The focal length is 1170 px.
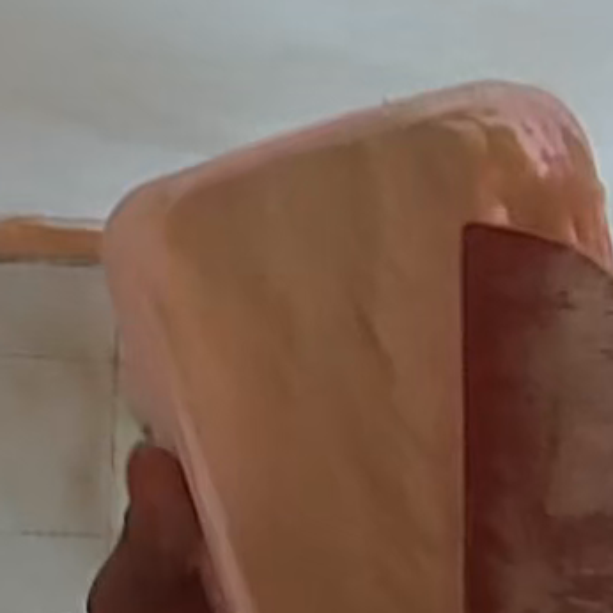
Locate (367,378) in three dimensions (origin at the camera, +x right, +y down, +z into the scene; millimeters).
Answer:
(17, 20, 317)

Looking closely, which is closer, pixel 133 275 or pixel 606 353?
pixel 606 353

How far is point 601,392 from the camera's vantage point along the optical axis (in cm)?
25.5

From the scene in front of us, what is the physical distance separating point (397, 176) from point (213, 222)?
0.159 feet

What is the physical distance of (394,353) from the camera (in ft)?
1.031

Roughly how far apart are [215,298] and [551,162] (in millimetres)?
94

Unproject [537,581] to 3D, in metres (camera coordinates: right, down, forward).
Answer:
(0.058, 0.069, 0.288)

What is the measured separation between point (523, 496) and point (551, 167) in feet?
0.264

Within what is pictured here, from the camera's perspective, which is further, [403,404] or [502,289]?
[403,404]

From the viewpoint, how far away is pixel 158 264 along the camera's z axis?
0.995 ft

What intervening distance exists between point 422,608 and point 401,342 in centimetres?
7.6

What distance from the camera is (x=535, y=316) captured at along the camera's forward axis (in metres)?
0.267

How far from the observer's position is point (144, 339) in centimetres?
30.8

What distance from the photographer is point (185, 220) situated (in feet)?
0.983

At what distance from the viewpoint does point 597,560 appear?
0.878ft

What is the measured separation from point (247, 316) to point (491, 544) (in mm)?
88

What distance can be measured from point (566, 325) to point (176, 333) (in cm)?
10.5

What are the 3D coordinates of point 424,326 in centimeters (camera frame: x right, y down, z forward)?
(3.1, 0.5, 31.1)

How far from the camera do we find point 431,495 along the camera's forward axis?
32.1 centimetres

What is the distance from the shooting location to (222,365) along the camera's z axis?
31.5cm
